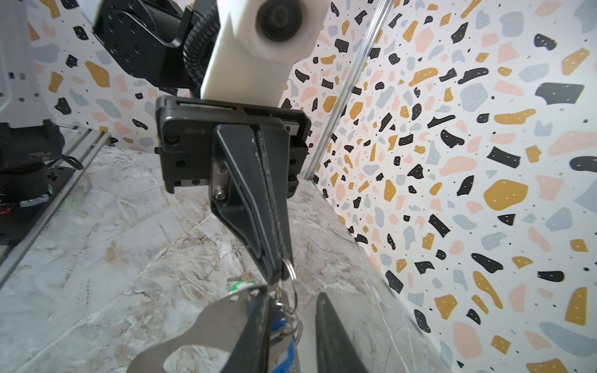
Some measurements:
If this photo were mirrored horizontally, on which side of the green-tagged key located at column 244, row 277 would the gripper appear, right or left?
Left.
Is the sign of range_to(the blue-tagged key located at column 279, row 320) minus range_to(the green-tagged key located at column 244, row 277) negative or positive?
Negative.
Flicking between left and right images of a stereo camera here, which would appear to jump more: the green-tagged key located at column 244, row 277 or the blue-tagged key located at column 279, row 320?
The blue-tagged key.
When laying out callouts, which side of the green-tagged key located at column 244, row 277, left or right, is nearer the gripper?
Right.
